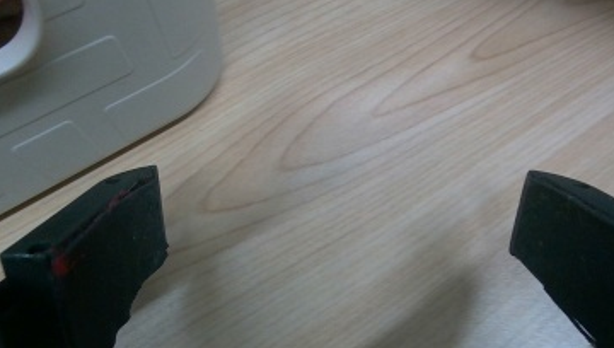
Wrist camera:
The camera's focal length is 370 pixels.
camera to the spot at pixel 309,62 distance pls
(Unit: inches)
It's 5.7 in away.
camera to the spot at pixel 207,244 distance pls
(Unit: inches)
It's 4.4 in away.
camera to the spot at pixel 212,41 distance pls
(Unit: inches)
It's 4.8 in away.
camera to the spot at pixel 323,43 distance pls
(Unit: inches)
It's 5.9 in away.
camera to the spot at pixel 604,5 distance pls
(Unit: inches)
It's 6.3 in away.
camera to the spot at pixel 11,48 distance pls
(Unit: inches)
It's 3.3 in away.
